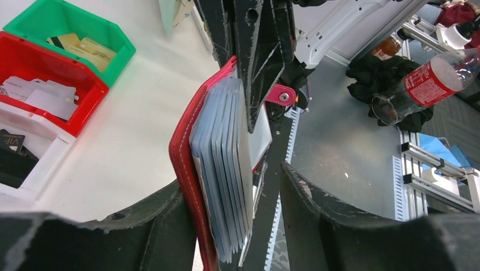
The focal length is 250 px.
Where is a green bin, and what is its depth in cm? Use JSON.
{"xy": [52, 18], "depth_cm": 49.8}
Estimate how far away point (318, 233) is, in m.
0.069
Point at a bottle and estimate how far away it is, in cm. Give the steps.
Location: (447, 73)
Edges: (419, 66), (438, 101)
Size in the image = sqrt((438 - 419)^2 + (101 - 66)^2) = 40 px
Physical size ≈ 10.3 cm
Distance = focal length * physical size / size in the image = 250 * 10.3 / 40 = 64.4 cm
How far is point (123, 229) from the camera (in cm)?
4.9
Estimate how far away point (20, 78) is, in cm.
45.9
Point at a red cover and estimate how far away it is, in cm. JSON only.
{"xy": [179, 148], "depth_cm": 9.1}
